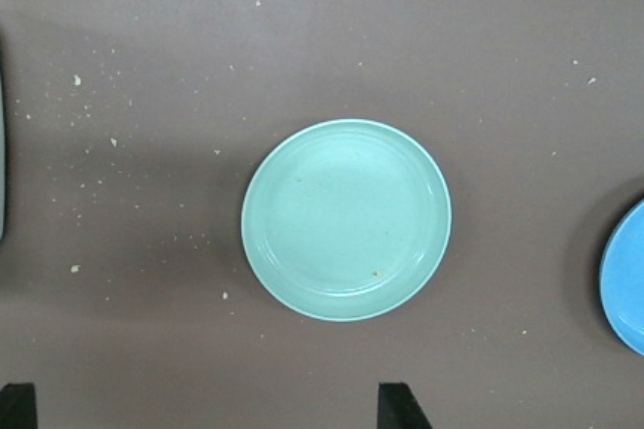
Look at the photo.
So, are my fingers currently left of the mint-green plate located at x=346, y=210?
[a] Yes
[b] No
[a]
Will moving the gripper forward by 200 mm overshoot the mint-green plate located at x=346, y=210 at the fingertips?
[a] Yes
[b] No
[b]
